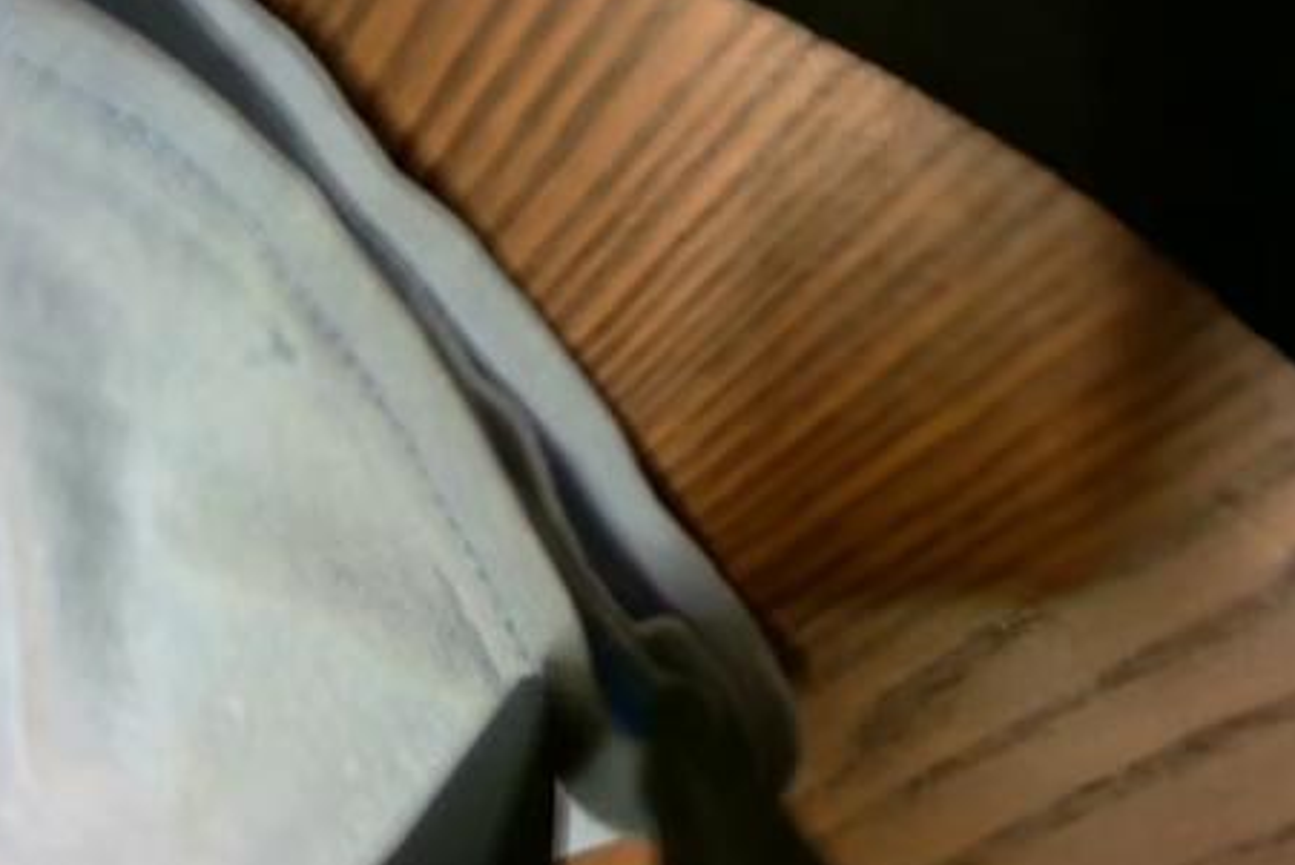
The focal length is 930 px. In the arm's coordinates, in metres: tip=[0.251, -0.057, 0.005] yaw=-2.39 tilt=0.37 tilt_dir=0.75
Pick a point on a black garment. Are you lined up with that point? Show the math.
Black garment: at (1239, 41)
Spot straight below the gripper: (628, 677)
Offset right in the image ≈ 0.042 m
Offset up in the image ≈ 0.066 m
Image right, in the arm's axes = (cos(yaw), sin(yaw)) = (cos(-2.39), sin(-2.39)) = (-0.731, -0.683)
Image up, in the arm's axes = (-sin(yaw), cos(yaw)) = (0.683, -0.731)
Move = offset right * image right + offset up * image up = 0.042 * (-0.731, -0.683) + 0.066 * (0.683, -0.731) = (0.014, -0.077) m
Goal = tip + move = (0.251, -0.057) + (0.014, -0.077) = (0.265, -0.134) m
Distance to move = sqrt(0.014^2 + (-0.077)^2) = 0.078 m
Lined up (within 0.02 m)? 0.078 >= 0.02, so no
